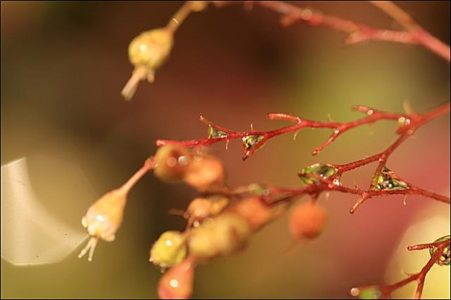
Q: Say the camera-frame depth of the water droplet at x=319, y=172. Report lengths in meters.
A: 0.086 m.
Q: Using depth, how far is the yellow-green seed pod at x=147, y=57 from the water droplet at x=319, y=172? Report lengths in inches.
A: 0.8 in.
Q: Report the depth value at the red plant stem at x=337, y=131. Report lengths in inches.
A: 3.5 in.
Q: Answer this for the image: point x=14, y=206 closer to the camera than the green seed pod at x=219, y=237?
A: No.
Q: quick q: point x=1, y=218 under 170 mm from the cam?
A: Yes.
